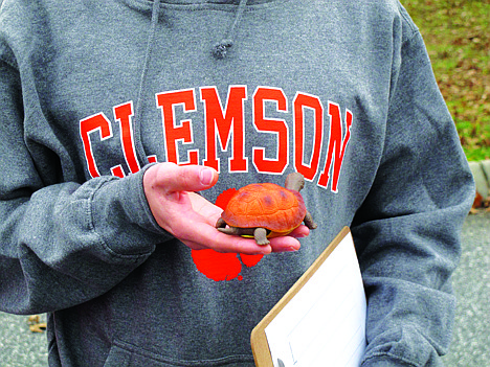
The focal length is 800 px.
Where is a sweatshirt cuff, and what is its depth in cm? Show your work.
Location: (126, 218)
Opposite edges: (109, 178), (143, 256)
Size in pixels = √((143 - 109)² + (256 - 178)²) = 85 px
Real size ≈ 9.3 cm
Depth = focal length × real size / size in pixels = 800 × 9.3 / 85 = 87.5 cm
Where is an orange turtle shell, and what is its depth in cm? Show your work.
Location: (265, 208)
Opposite edges: (226, 207), (305, 208)
Size in pixels = √((305 - 226)² + (208 - 207)²) = 79 px
Real size ≈ 8.8 cm
Depth = focal length × real size / size in pixels = 800 × 8.8 / 79 = 89.1 cm
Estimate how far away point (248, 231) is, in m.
0.902
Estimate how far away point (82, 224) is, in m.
0.893
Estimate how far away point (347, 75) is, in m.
1.016
